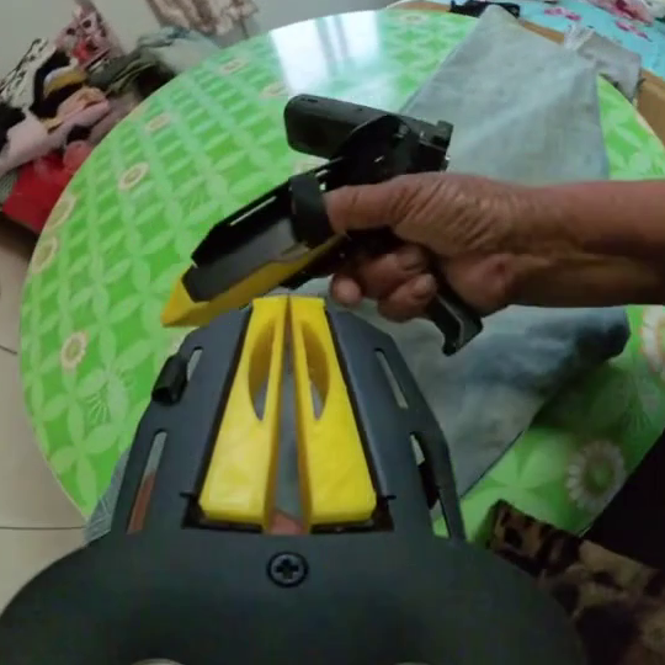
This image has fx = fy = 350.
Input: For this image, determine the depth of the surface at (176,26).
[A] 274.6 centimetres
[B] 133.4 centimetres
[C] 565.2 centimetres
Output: B
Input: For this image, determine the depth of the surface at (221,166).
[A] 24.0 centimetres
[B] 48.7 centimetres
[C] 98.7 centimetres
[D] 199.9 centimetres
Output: B
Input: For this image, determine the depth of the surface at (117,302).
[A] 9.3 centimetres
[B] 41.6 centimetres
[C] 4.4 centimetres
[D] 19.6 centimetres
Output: B
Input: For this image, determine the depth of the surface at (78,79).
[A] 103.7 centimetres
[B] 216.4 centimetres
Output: A
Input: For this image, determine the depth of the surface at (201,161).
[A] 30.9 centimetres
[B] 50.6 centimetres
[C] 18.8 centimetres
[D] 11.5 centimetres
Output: B
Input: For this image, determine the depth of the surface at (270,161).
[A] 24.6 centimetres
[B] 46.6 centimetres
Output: B
